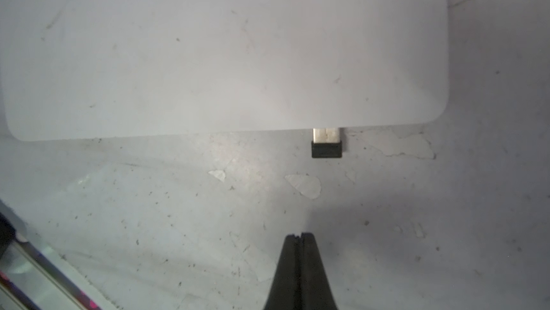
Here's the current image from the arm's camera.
From the image, the width of the wireless mouse receiver @ (327, 143) is estimated at 0.015 meters.
The real-world distance between the laptop @ (226, 35) and the desk @ (161, 218) is approximately 0.097 meters.
